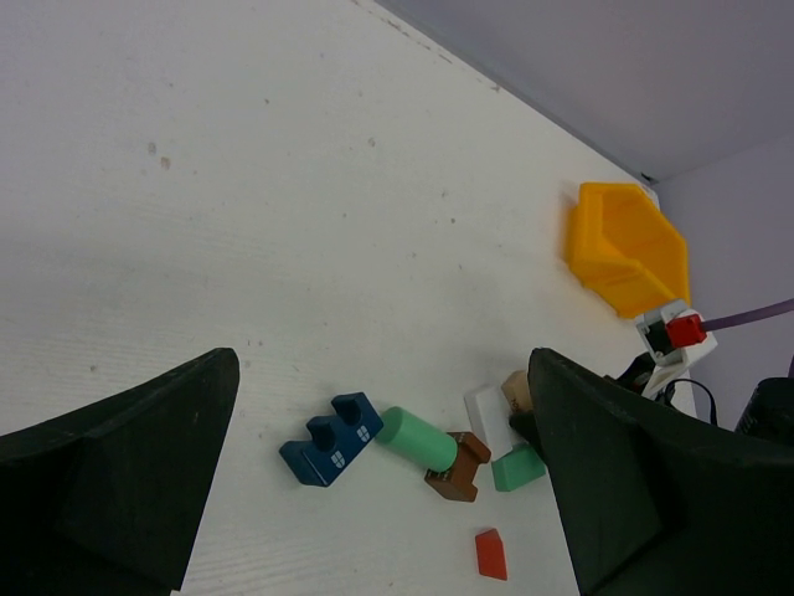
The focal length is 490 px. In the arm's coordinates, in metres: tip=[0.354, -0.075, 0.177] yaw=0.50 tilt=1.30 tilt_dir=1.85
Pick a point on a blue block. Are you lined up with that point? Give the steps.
Blue block: at (318, 460)
Where the gripper would land if lowered vertically: (196, 432)
Offset right in the picture ~ 0.065 m
Offset up in the picture ~ -0.014 m
Picture right, in the arm's axes = (cos(yaw), sin(yaw)) = (cos(0.50), sin(0.50)) = (0.878, 0.479)
Picture up, in the arm's axes = (-sin(yaw), cos(yaw)) = (-0.479, 0.878)
Move = offset right * picture right + offset up * picture up = 0.065 * (0.878, 0.479) + (-0.014) * (-0.479, 0.878) = (0.064, 0.019) m
Goal = tip + move = (0.354, -0.075) + (0.064, 0.019) = (0.418, -0.056) m
Length of the move = sqrt(0.064**2 + 0.019**2) = 0.067 m
Lined up (within 0.02 m)? 0.067 >= 0.02, so no
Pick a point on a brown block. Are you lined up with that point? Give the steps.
Brown block: at (453, 483)
Where the gripper would land if lowered vertically: (196, 432)
Offset right in the picture ~ 0.183 m
Offset up in the picture ~ -0.026 m
Picture right, in the arm's axes = (cos(yaw), sin(yaw)) = (cos(0.50), sin(0.50)) = (0.878, 0.479)
Picture up, in the arm's axes = (-sin(yaw), cos(yaw)) = (-0.479, 0.878)
Move = offset right * picture right + offset up * picture up = 0.183 * (0.878, 0.479) + (-0.026) * (-0.479, 0.878) = (0.173, 0.065) m
Goal = tip + move = (0.354, -0.075) + (0.173, 0.065) = (0.527, -0.010) m
Length of the move = sqrt(0.173**2 + 0.065**2) = 0.185 m
Lined up (within 0.02 m)? 0.185 >= 0.02, so no
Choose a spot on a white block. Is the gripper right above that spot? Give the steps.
White block: at (486, 404)
Where the gripper would land if lowered vertically: (196, 432)
Offset right in the picture ~ 0.242 m
Offset up in the picture ~ 0.041 m
Picture right, in the arm's axes = (cos(yaw), sin(yaw)) = (cos(0.50), sin(0.50)) = (0.878, 0.479)
Picture up, in the arm's axes = (-sin(yaw), cos(yaw)) = (-0.479, 0.878)
Move = offset right * picture right + offset up * picture up = 0.242 * (0.878, 0.479) + 0.041 * (-0.479, 0.878) = (0.193, 0.152) m
Goal = tip + move = (0.354, -0.075) + (0.193, 0.152) = (0.547, 0.077) m
Length of the move = sqrt(0.193**2 + 0.152**2) = 0.246 m
Lined up (within 0.02 m)? 0.246 >= 0.02, so no
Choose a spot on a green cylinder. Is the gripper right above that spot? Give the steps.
Green cylinder: at (406, 433)
Where the gripper would land if lowered vertically: (196, 432)
Offset right in the picture ~ 0.136 m
Offset up in the picture ~ 0.007 m
Picture right, in the arm's axes = (cos(yaw), sin(yaw)) = (cos(0.50), sin(0.50)) = (0.878, 0.479)
Picture up, in the arm's axes = (-sin(yaw), cos(yaw)) = (-0.479, 0.878)
Move = offset right * picture right + offset up * picture up = 0.136 * (0.878, 0.479) + 0.007 * (-0.479, 0.878) = (0.116, 0.071) m
Goal = tip + move = (0.354, -0.075) + (0.116, 0.071) = (0.470, -0.004) m
Length of the move = sqrt(0.116**2 + 0.071**2) = 0.136 m
Lined up (within 0.02 m)? 0.136 >= 0.02, so no
